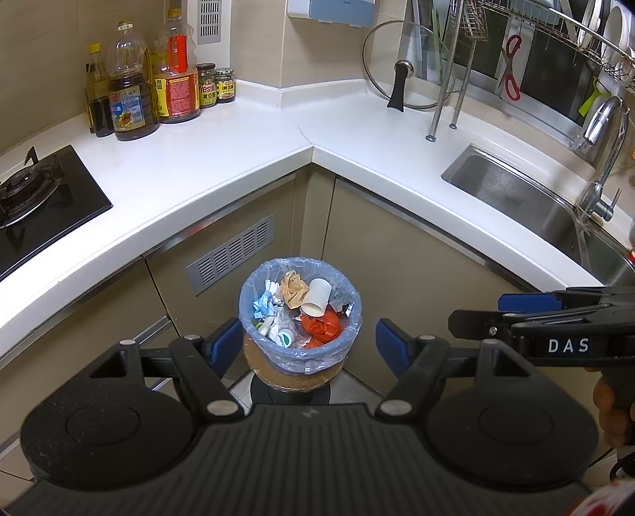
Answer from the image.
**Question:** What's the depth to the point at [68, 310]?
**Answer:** Roughly 30.3 cm.

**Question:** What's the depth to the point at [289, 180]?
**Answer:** Roughly 60.9 cm.

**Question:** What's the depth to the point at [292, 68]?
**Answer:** Roughly 68.7 cm.

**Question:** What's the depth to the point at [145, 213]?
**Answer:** Roughly 38.1 cm.

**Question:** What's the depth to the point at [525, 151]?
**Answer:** Roughly 73.8 cm.

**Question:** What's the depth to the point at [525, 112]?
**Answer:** Roughly 73.9 cm.

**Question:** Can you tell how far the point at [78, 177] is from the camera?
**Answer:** Roughly 43.8 cm.

